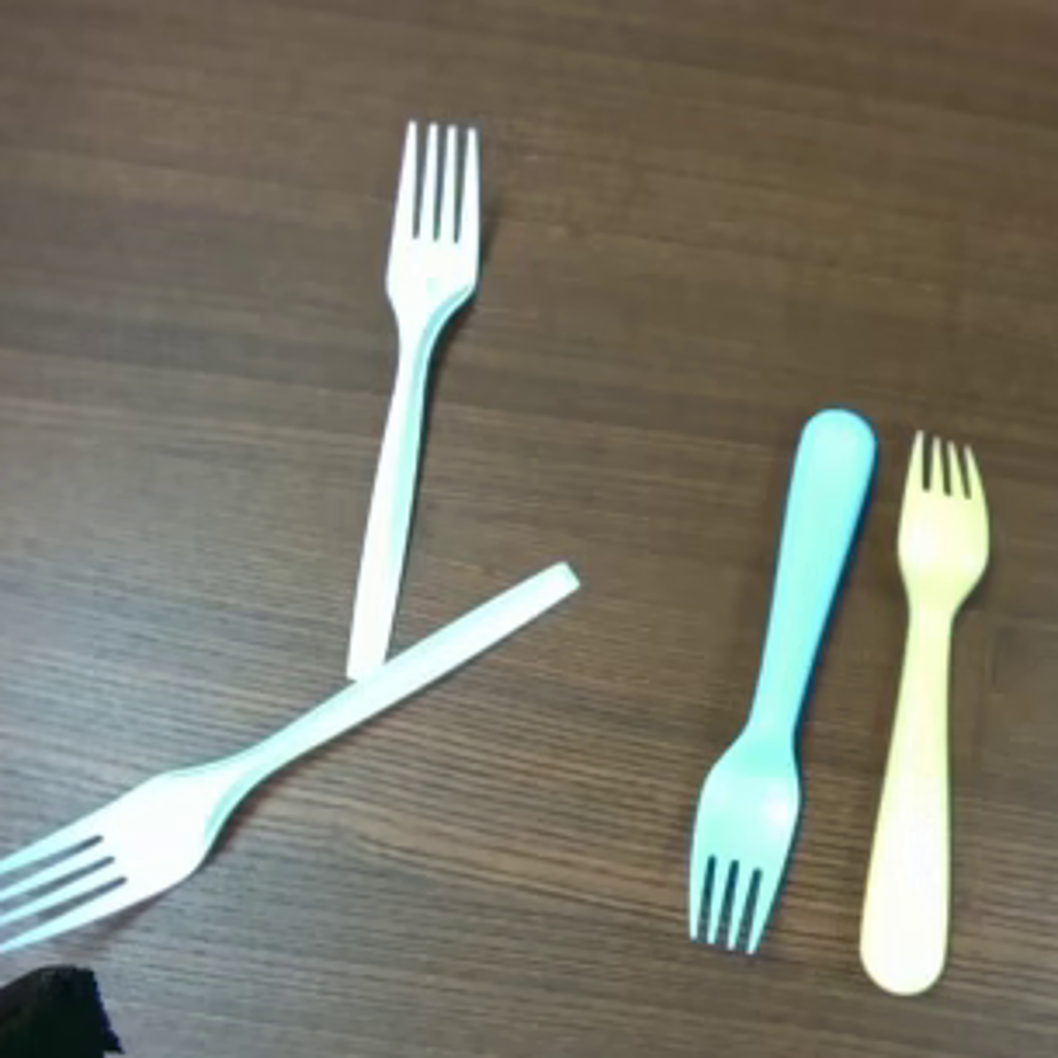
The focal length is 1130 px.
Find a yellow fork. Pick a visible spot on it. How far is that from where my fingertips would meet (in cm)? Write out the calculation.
Where the fingertips would meet: at (638, 1026), depth ~ 9.5 cm
Yellow fork: at (945, 501), depth ~ 32.4 cm
Ahead = object depth - fingertip depth = 32.4 - 9.5 = 22.9 cm
Right of the fingertips ~ 8.6 cm
Down from the fingertips ~ -7.0 cm
Straight-line distance = sqrt(ahead**2 + right**2 + down**2) = sqrt(22.9**2 + 8.6**2 + (-7.0)**2) = 25.4 cm
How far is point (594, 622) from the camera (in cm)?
31.2
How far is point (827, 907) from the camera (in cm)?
29.1
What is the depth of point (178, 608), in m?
0.30
